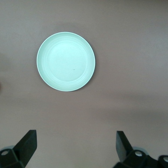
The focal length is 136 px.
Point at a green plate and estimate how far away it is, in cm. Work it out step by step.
Pixel: (66, 61)
Edge pixels: (66, 31), (66, 91)
Apparent size = 91 - 31 = 60 px
True size ≈ 23.1 cm
Distance from the camera = focal length × true size / apparent size = 136 × 23.1 / 60 = 52.4 cm
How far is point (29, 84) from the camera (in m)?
0.568
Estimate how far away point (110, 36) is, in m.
0.528
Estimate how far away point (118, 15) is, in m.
0.514
